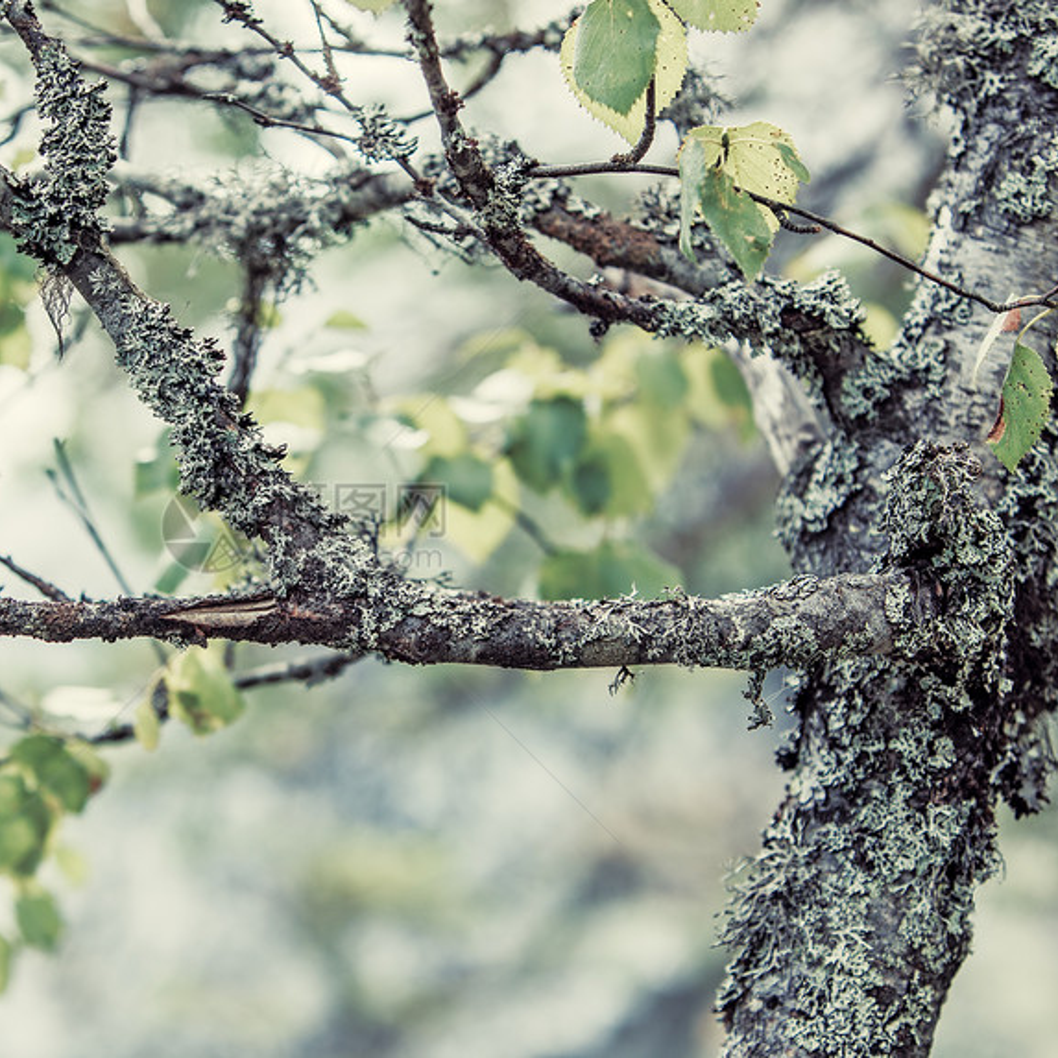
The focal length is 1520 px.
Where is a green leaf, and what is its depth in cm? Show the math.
Pixel: (735, 185)
Edges: (745, 126), (746, 277)
Apparent size = sqrt((746 - 745)^2 + (277 - 126)^2) = 151 px
Physical size: about 4.2 cm
Depth = focal length * physical size / apparent size = 1520 * 4.2 / 151 = 42.3 cm
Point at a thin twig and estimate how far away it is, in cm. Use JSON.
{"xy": [835, 229], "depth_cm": 42.7}
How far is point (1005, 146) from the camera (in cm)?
55.7
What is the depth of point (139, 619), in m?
0.448
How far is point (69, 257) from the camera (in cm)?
47.8
